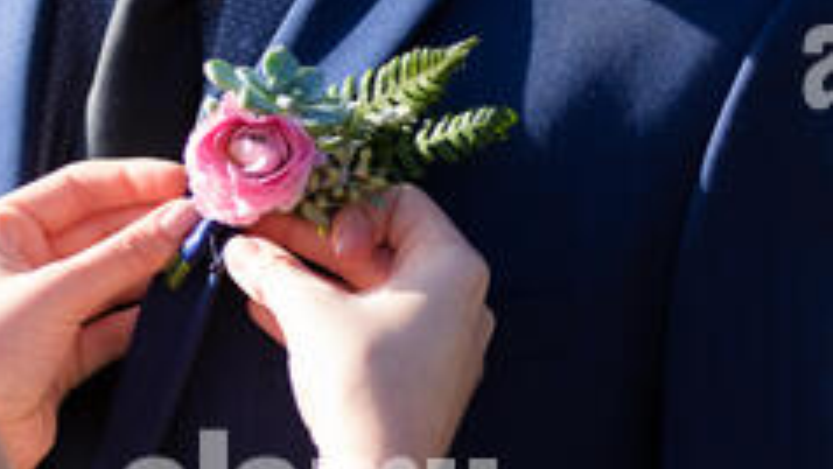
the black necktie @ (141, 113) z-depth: 1.55 meters
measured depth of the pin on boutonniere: 1.47 meters
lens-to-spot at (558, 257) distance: 1.50 meters
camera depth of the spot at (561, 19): 1.51 meters
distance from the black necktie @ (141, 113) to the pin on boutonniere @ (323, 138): 0.11 meters
